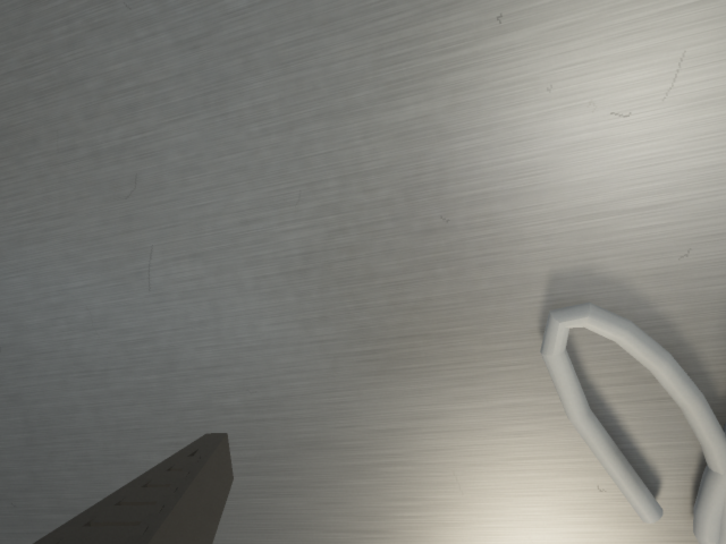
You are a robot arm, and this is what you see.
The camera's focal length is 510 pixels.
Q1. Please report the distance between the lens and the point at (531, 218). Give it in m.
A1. 0.113 m

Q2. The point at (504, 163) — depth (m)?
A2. 0.111 m

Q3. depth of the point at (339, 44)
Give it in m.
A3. 0.115 m

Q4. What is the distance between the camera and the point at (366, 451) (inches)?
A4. 5.6 in

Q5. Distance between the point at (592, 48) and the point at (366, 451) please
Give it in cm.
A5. 11.4 cm

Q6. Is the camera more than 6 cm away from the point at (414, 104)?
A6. Yes

